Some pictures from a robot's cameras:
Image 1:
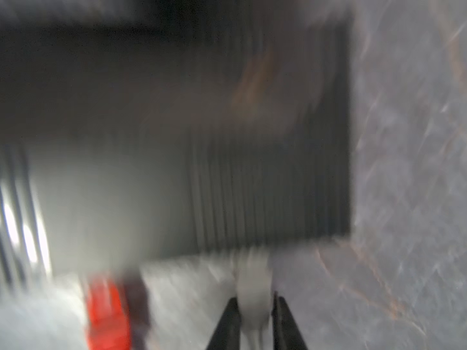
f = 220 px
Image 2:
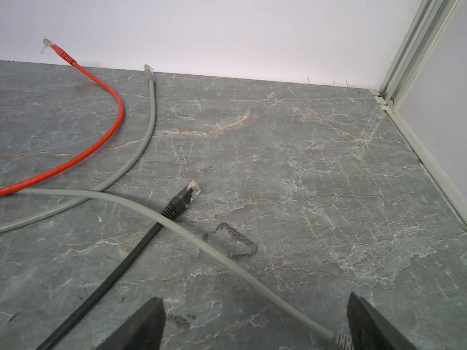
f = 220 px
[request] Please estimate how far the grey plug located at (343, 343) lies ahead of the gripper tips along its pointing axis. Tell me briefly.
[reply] About 23 millimeters along the axis.
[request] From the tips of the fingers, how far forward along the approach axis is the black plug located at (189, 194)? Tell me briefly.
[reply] Something like 115 millimeters.
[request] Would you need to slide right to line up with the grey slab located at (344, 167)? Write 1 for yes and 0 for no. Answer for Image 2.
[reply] 1
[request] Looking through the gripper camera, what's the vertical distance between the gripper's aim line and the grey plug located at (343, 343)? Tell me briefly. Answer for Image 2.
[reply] Around 67 millimeters down, I think.
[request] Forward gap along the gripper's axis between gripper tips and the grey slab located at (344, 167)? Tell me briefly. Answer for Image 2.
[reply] 176 millimeters forward.
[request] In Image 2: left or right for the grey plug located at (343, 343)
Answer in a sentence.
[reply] I'd say right.
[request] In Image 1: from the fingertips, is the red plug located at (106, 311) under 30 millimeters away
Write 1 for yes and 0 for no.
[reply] 0
